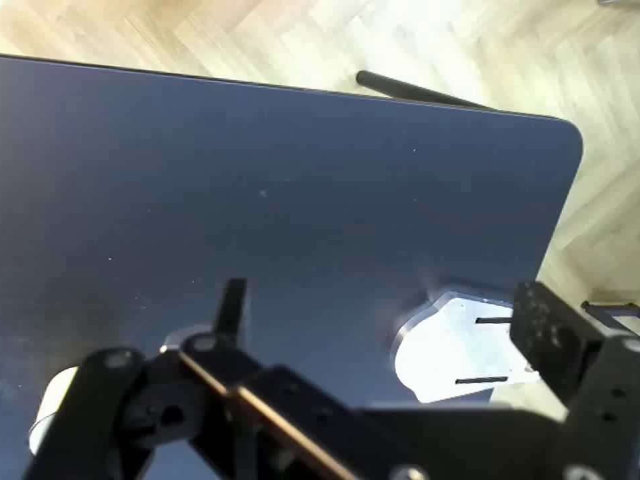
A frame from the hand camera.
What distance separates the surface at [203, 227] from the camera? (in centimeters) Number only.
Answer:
57.3
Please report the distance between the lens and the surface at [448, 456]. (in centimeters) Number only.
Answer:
8.5
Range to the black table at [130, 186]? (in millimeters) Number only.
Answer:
528
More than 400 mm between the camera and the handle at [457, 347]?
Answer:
yes
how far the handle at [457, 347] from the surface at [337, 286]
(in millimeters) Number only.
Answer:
240
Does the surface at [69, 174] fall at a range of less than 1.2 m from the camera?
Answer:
yes
